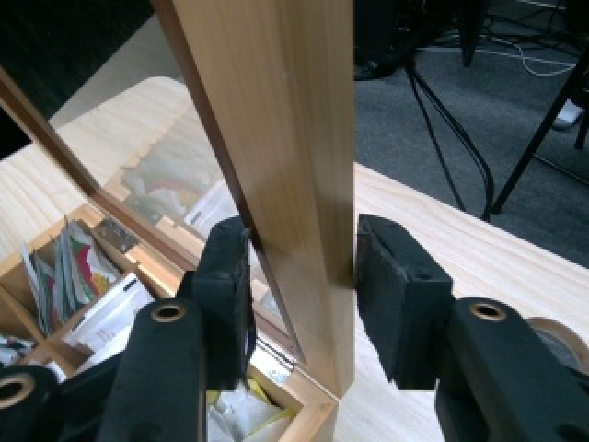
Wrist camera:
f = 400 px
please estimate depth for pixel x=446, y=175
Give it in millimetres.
Roughly 1285 millimetres.
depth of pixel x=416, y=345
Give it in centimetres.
Around 7.9 centimetres.
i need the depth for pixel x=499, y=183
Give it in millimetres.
The camera is 1255 millimetres from pixel x=499, y=183.
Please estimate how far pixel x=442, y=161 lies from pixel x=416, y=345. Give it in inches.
Looks like 52.8 inches.
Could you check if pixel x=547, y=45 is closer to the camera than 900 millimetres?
No
